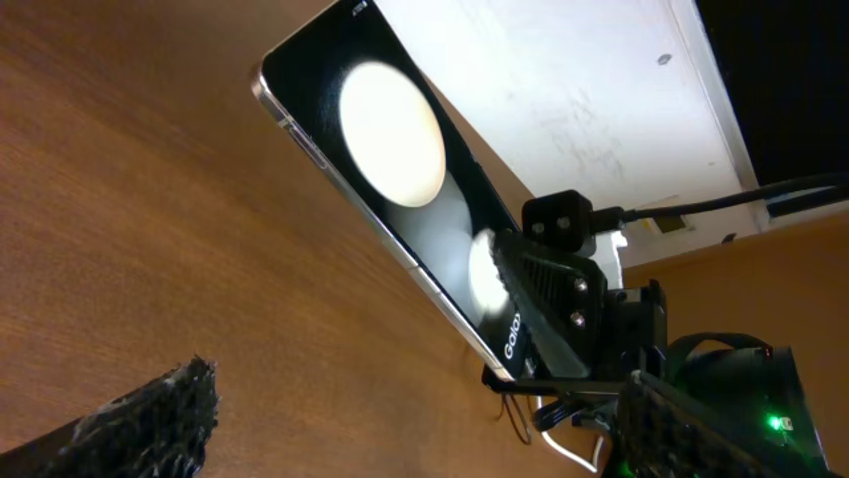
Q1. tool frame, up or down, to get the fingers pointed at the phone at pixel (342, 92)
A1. up

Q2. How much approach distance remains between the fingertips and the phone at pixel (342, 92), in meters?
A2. 0.076m

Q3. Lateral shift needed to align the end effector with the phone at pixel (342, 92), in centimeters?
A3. left: 2.6cm

